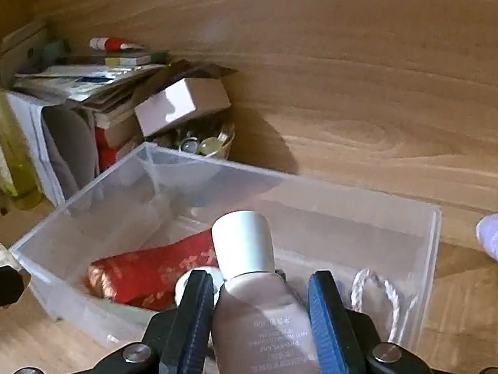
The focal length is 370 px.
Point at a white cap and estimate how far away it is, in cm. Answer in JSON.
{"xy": [241, 235], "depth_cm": 12.9}
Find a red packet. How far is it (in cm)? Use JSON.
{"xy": [141, 279], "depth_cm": 26.7}
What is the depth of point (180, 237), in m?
0.339
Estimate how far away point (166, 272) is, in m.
0.281
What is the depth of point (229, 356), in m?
0.101
